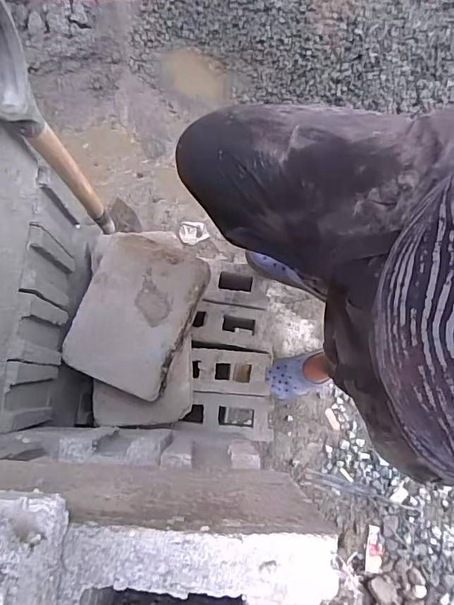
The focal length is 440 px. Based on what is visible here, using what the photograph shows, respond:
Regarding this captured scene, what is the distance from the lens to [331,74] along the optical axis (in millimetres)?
1468

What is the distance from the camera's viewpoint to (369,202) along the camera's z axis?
50.1 centimetres

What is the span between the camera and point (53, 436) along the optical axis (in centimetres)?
61.7

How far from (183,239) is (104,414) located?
0.753m

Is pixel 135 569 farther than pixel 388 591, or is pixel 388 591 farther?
pixel 388 591

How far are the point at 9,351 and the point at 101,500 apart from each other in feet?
1.322

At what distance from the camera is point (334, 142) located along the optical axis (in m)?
0.502

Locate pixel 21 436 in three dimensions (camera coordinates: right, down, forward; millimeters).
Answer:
(-279, 181, 604)

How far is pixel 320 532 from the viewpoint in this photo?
23.4 cm

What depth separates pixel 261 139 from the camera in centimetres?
53.6

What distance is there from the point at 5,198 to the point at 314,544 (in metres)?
0.549

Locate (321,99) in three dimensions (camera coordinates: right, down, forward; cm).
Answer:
(32.2, -68.9, 151.2)

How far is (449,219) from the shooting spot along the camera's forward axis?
0.311 meters

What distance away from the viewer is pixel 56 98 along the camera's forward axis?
4.926 feet

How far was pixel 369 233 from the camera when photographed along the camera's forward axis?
520 millimetres

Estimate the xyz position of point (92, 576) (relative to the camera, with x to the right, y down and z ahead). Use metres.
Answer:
(-0.067, 0.137, 0.222)

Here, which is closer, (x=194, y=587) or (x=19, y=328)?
(x=194, y=587)

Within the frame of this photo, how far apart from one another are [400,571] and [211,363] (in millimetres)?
799

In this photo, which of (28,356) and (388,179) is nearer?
(388,179)

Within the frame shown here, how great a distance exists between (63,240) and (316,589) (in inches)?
26.45

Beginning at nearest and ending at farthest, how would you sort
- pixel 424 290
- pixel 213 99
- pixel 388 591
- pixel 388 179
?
1. pixel 424 290
2. pixel 388 179
3. pixel 388 591
4. pixel 213 99

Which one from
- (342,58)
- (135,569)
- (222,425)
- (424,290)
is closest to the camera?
(135,569)

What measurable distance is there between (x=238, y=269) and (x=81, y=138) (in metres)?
0.845
